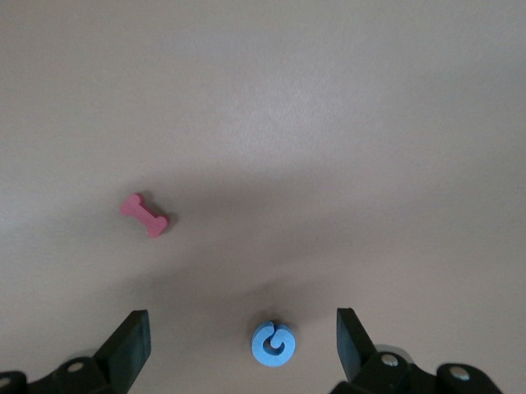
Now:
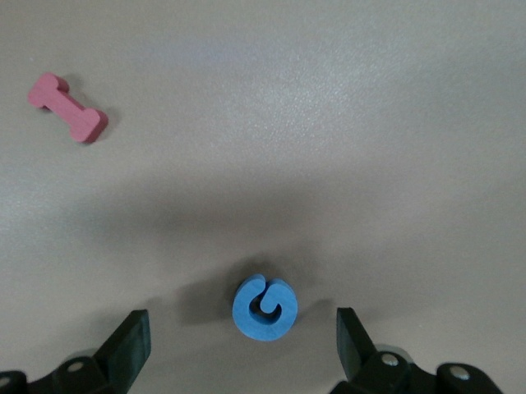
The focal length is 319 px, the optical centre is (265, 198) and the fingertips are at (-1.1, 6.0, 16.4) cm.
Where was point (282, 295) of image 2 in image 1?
[285, 336]
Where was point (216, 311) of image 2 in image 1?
[239, 346]
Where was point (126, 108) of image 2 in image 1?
[182, 212]
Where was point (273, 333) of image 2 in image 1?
[279, 361]
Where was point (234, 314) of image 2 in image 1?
[253, 349]
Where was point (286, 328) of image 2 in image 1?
[288, 357]
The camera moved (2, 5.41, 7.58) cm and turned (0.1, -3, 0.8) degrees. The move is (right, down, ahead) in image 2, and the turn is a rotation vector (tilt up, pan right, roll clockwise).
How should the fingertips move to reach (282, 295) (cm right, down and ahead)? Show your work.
Same point in image 1: (285, 336)
Lens distortion: small
Without the rotation = (285, 336) rotated by (-0.1, 3, -0.8) degrees = (304, 337)
Parallax in y = 337 - 295 = 42 px
Pixels from centre = 337 - 198 = 139 px
Depth = (focal length * move down - pixels from centre * move ahead) / parallax = (319 * 5.41 - 139 * 7.58) / 42 = (1725.79 - 1053.62) / 42 = 672.17 / 42 = 16.0 cm
Right of the camera = (x - centre x) * depth / focal length = (282 - 265) * 16.0 / 319 = 0.9 cm
Down from the camera = (y - centre y) * depth / focal length = (295 - 198) * 16.0 / 319 = 4.9 cm
From the fingertips = (right, down, depth) - fingertips = (0.9, 4.9, 16.0) - (-1.1, 6.0, 16.4) = (2.0, -1.1, -0.4) cm
Would the fingertips close on that exact spot? yes
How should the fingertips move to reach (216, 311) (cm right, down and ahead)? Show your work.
Same point in image 1: (239, 346)
Lens distortion: small
Without the rotation = (239, 346) rotated by (-0.1, 3, -0.8) degrees = (258, 347)
Parallax in x = 258 - 216 = 42 px
Pixels from centre = 258 - 265 = -7 px
Depth = (focal length * move right - pixels from centre * move ahead) / parallax = (319 * 2 - (-7) * 7.58) / 42 = (638 - (-53.06)) / 42 = 691.06 / 42 = 16.5 cm
Right of the camera = (x - centre x) * depth / focal length = (216 - 265) * 16.5 / 319 = -2.5 cm
Down from the camera = (y - centre y) * depth / focal length = (311 - 198) * 16.5 / 319 = 5.8 cm
From the fingertips = (right, down, depth) - fingertips = (-2.5, 5.8, 16.5) - (-1.1, 6.0, 16.4) = (-1.4, -0.2, 0.1) cm
Would the fingertips close on that exact spot? yes
